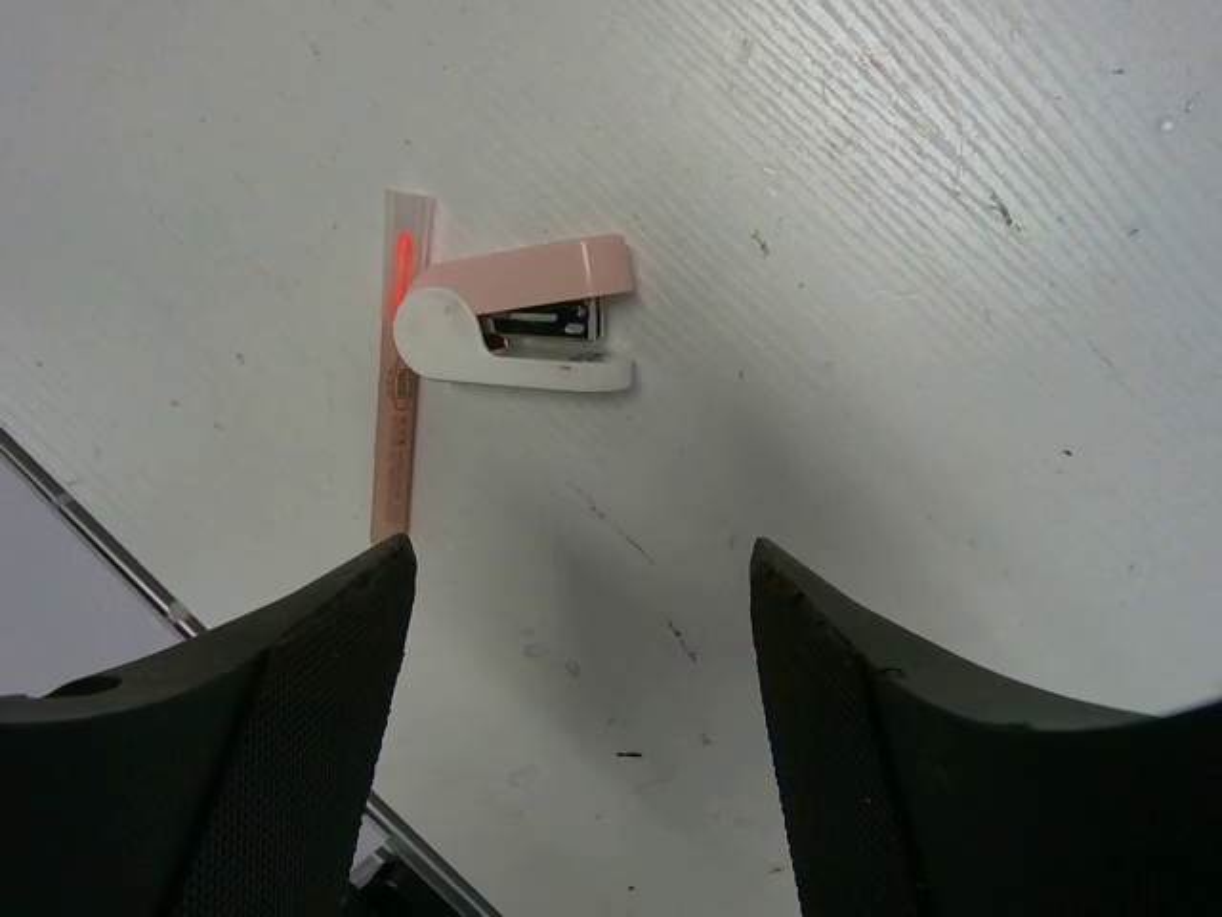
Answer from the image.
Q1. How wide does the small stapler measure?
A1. about 3.6 centimetres

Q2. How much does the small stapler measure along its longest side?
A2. about 5.7 centimetres

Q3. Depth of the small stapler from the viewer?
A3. about 20.8 centimetres

